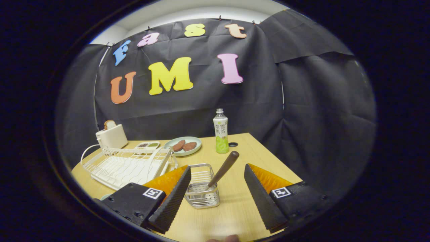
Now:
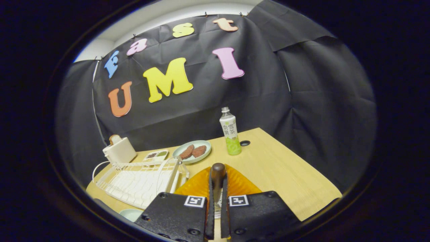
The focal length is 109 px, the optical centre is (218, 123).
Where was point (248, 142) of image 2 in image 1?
[236, 144]
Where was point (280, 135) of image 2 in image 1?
[268, 143]
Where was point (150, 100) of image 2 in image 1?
[150, 92]
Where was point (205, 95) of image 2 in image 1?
[203, 95]
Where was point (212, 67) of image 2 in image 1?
[214, 70]
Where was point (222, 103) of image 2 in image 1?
[217, 105]
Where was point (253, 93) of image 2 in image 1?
[248, 100]
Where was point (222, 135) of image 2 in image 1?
[213, 134]
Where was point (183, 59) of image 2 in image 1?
[189, 58]
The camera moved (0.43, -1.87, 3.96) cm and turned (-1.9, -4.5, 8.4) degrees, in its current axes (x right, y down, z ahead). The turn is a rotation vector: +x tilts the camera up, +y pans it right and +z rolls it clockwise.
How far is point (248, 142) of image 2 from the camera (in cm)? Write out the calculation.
In image 1: (236, 144)
Lens distortion: small
Without the rotation = (236, 144) rotated by (1.9, 4.5, -8.4) degrees = (247, 137)
Shift in y = 137 - 142 = -5 px, too small to triangulate
Depth ≈ 49.9 cm
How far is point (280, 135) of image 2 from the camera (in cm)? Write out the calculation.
In image 1: (268, 143)
Lens distortion: too large to triangulate
Depth ≈ 76.0 cm
